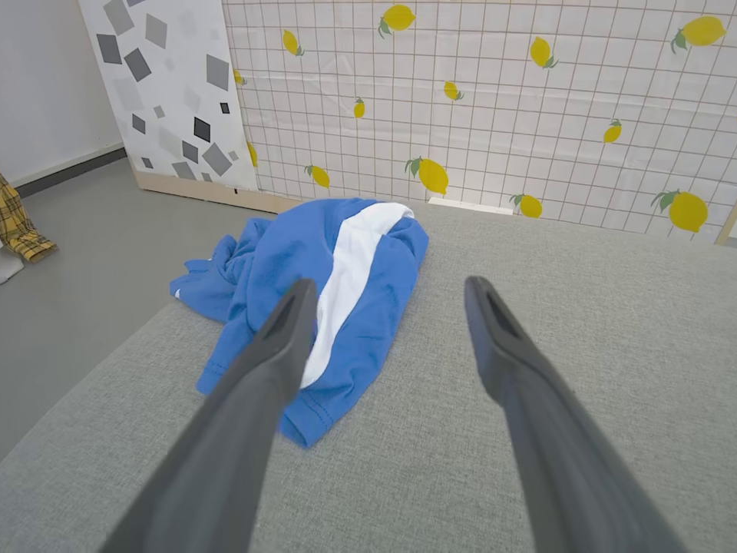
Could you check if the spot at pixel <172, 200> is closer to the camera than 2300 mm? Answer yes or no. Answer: Yes
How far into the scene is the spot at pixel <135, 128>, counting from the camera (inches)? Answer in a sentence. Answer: The depth of the spot at pixel <135, 128> is 49.0 in.
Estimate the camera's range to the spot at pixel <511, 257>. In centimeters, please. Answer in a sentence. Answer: From the lens, the spot at pixel <511, 257> is about 37.8 cm away.
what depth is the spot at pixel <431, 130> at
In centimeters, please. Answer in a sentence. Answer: The spot at pixel <431, 130> sits 91.8 cm from the camera.
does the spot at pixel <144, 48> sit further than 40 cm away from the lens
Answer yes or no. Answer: Yes
